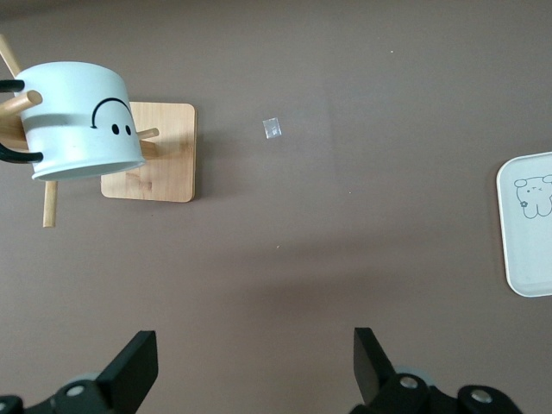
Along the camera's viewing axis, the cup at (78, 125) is 0.272 m out.
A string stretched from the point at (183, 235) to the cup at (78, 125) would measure 0.319 m.
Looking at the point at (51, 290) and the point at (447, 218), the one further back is the point at (51, 290).
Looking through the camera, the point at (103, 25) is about 0.549 m away.
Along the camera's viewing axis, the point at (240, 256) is 0.564 m out.
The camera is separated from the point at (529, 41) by 0.488 m.
